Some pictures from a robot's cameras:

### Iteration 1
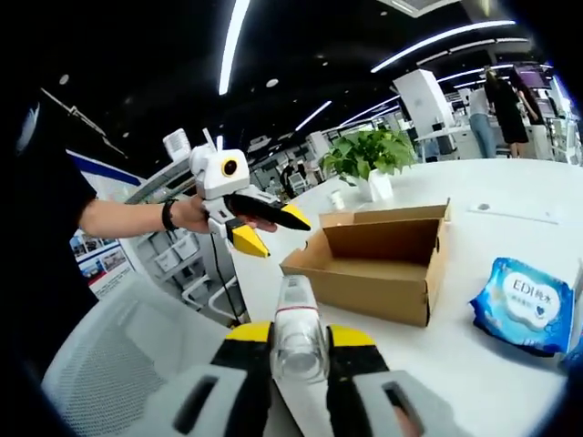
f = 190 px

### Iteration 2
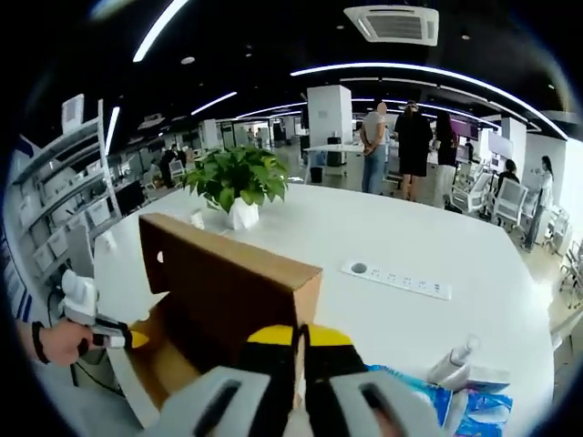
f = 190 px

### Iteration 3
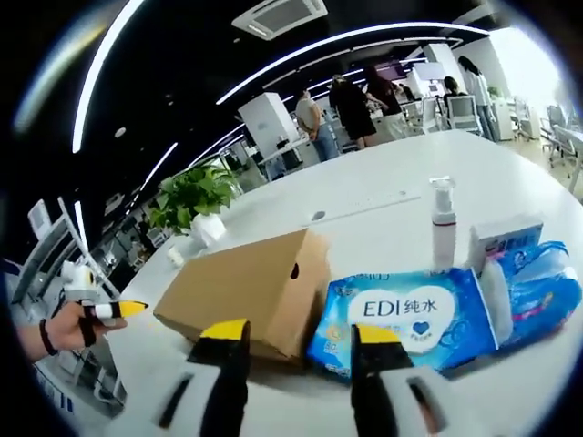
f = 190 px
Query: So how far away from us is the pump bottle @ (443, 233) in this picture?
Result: around 15.7 cm
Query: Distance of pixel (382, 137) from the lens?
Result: around 233.3 cm
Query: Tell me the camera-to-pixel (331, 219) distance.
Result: around 42.9 cm
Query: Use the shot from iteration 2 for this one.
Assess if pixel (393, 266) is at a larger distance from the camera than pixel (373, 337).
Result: yes
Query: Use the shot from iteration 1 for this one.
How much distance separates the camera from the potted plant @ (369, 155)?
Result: around 63.1 cm
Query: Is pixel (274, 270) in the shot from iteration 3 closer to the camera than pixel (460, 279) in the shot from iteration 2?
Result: yes
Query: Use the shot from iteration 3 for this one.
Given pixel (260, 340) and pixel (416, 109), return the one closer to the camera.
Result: pixel (260, 340)
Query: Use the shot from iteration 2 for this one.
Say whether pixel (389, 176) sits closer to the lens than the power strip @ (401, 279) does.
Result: no
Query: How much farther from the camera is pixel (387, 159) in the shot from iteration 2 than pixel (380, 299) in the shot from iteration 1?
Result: 239.4 cm
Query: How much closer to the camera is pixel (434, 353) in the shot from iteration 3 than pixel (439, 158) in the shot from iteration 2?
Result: 181.0 cm
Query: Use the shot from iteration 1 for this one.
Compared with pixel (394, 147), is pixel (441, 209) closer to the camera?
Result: yes
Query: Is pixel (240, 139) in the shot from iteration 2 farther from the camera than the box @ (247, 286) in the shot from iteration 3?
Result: yes
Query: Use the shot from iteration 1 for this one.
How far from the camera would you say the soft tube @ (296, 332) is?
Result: around 8.7 cm
